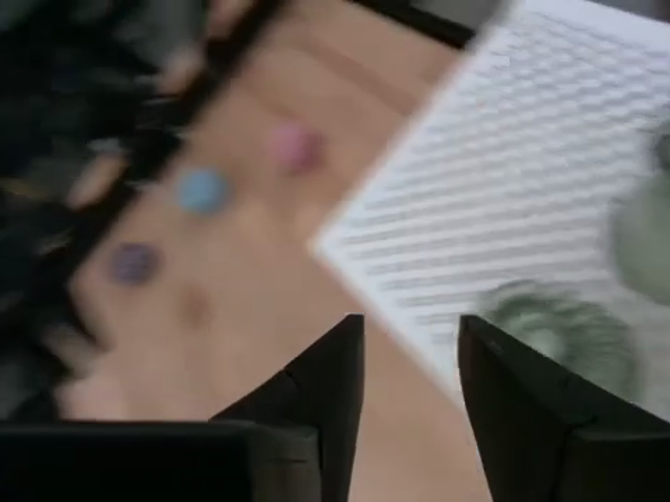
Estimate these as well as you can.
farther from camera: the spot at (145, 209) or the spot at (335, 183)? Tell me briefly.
The spot at (145, 209) is the more distant one.
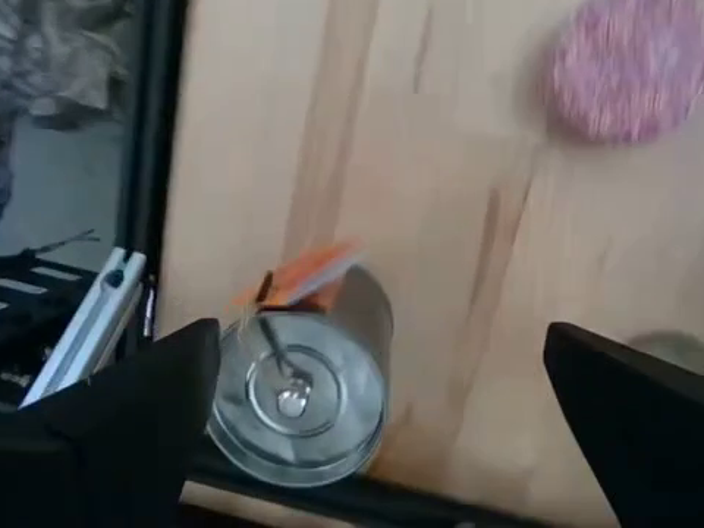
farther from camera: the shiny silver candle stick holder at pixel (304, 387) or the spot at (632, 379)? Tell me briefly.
The shiny silver candle stick holder at pixel (304, 387) is the more distant one.
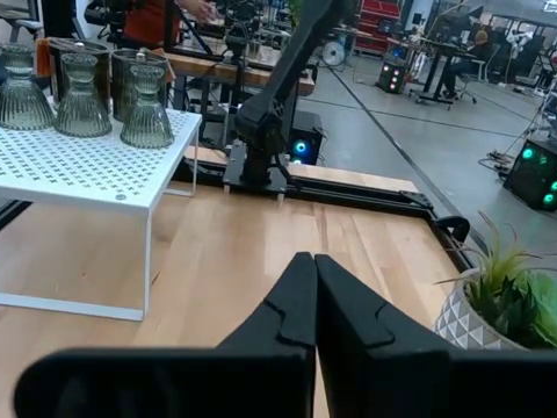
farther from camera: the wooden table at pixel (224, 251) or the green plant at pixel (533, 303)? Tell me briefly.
The wooden table is the more distant one.
